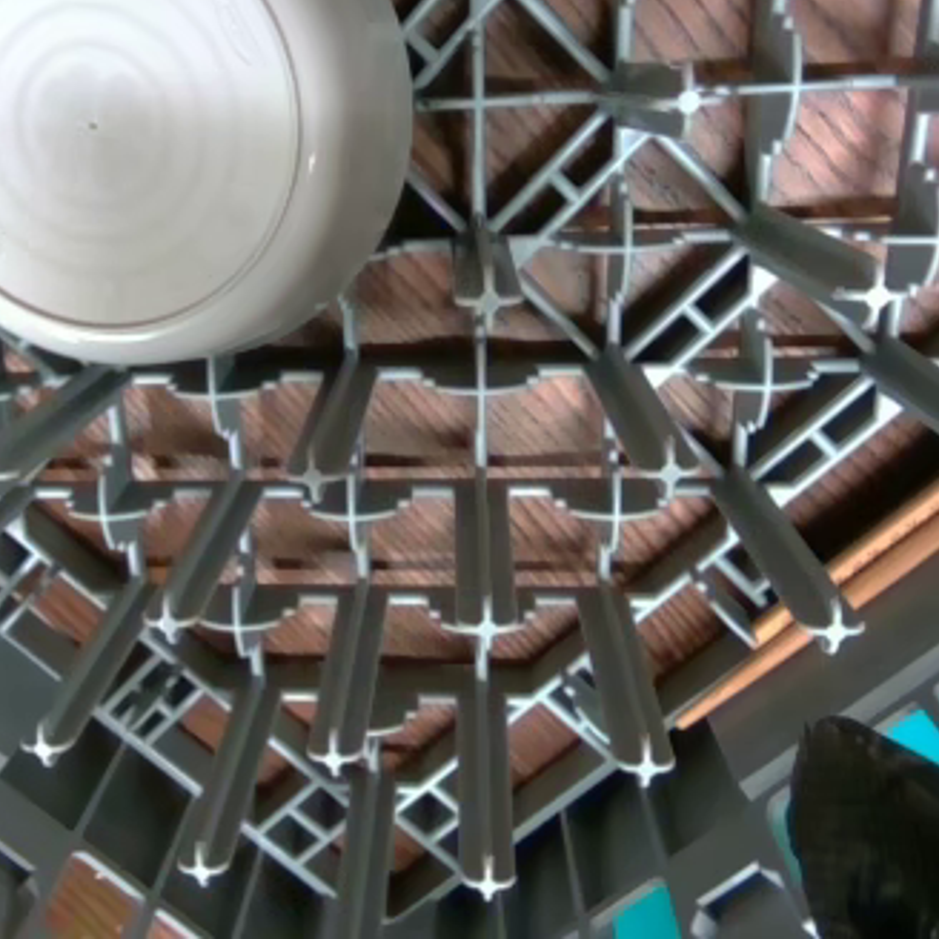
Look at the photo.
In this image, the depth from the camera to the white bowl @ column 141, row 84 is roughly 6.8 inches.
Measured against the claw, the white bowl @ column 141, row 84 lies left.
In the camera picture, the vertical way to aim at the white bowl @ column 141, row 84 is up.
